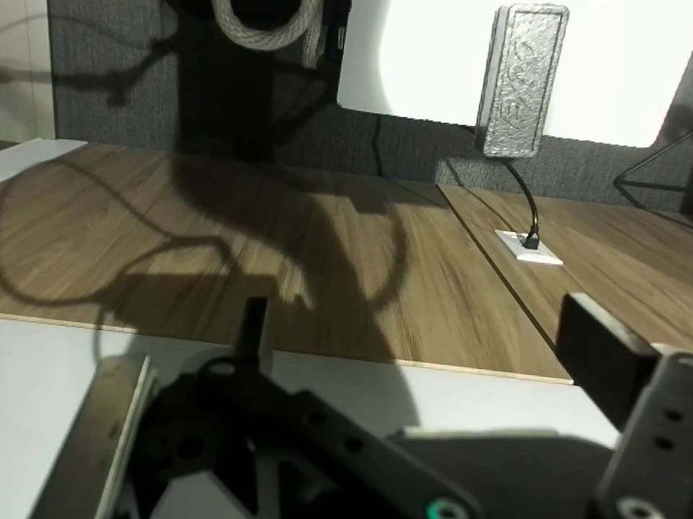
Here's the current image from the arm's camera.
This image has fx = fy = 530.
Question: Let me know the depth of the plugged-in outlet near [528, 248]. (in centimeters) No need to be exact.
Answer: 105cm or so.

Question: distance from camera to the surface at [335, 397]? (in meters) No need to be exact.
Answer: The camera is 0.56m from the surface at [335, 397].

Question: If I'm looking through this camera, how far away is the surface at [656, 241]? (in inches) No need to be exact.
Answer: I'd say 48in.

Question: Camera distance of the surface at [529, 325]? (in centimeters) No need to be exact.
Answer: Maybe 75cm.

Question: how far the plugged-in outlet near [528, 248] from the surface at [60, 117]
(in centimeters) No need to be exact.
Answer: My estimate is 121cm.

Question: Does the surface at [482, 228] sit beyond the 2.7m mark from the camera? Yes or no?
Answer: no

